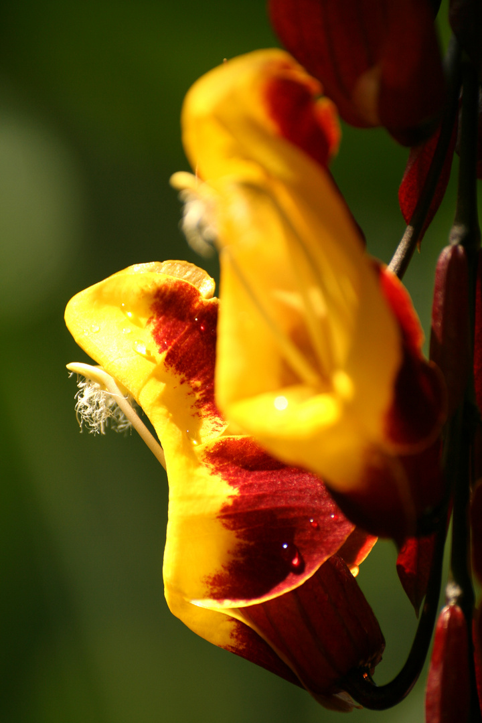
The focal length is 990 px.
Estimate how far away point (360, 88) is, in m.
0.092
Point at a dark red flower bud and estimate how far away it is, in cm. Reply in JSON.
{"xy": [452, 323], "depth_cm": 9.2}
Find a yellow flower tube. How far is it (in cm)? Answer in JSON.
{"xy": [224, 482], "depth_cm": 10.9}
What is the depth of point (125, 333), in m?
0.117
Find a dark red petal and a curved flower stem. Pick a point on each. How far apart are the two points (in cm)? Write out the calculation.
Dark red petal: pixel (412, 377), depth ≈ 8.5 cm
Curved flower stem: pixel (434, 172), depth ≈ 10.3 cm
Difference in the image plane ≈ 2.2 cm
Depth difference = 10.3 − 8.5 = 1.8 cm
Distance = √(difference in the image plane² + depth difference²) = √(2.2² + 1.8²) = 2.8 cm
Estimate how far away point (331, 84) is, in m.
0.093
